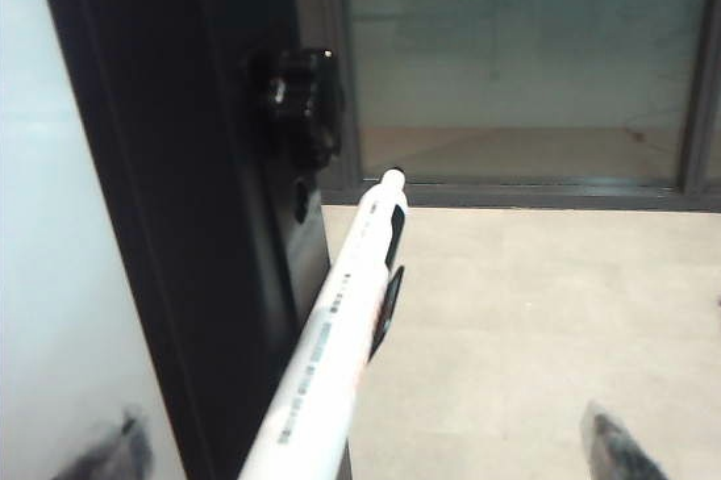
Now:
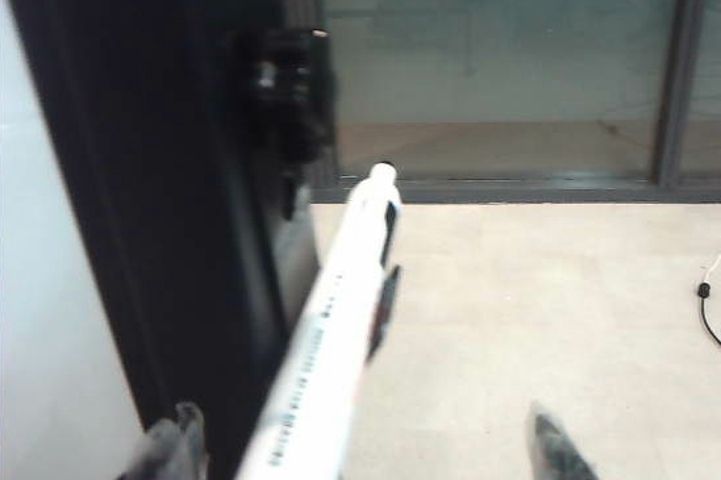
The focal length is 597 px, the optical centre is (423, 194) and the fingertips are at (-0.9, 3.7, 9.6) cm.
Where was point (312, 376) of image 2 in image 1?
[319, 365]
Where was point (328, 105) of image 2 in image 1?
[338, 117]
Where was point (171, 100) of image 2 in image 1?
[195, 113]
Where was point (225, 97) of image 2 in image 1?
[242, 112]
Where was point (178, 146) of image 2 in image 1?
[200, 154]
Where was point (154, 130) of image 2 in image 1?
[180, 140]
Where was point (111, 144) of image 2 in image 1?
[142, 150]
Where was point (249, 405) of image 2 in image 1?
[263, 392]
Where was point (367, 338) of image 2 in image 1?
[371, 335]
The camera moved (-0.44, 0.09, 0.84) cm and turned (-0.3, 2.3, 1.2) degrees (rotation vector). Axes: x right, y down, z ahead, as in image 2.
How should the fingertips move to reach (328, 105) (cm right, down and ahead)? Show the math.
Same point in image 1: (338, 117)
Lens distortion: small
Without the rotation = (338, 117) rotated by (0.3, -2.3, -1.2) degrees = (312, 115)
Disparity in x = 312 - 328 = -16 px
Pixels from centre = 312 - 423 = -111 px
Depth = (focal length × move right - pixels from centre × move ahead) / disparity = (597 × (-0.44) - (-111) × 0.84) / (-16) = (-262.68 - (-93.24)) / (-16) = -169.44 / (-16) = 10.6 cm
Right of the camera = (x - centre x) × depth / focal length = (328 - 423) × 10.6 / 597 = -1.7 cm
Down from the camera = (y - centre y) × depth / focal length = (105 - 194) × 10.6 / 597 = -1.6 cm
Offset = (right, down, depth) - fingertips = (-1.7, -1.6, 10.6) - (-0.9, 3.7, 9.6) = (-0.8, -5.3, 1.0) cm
Between the fingers? no
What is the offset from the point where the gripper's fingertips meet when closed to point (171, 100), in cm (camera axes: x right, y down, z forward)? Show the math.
Same point in image 1: (195, 113)
Lens distortion: small
Without the rotation = (195, 113) rotated by (0.3, -2.3, -1.2) degrees = (165, 114)
Disparity in y = 114 - 100 = 14 px
Pixels from centre = 114 - 194 = -80 px
Depth = (focal length × move down - pixels from centre × move ahead) / disparity = (597 × 0.09 - (-80) × 0.84) / 14 = (53.73 - (-67.2)) / 14 = 120.93 / 14 = 8.6 cm
Right of the camera = (x - centre x) × depth / focal length = (171 - 423) × 8.6 / 597 = -3.6 cm
Down from the camera = (y - centre y) × depth / focal length = (100 - 194) × 8.6 / 597 = -1.4 cm
Offset = (right, down, depth) - fingertips = (-3.6, -1.4, 8.6) - (-0.9, 3.7, 9.6) = (-2.7, -5.1, -1.0) cm
Between the fingers? no
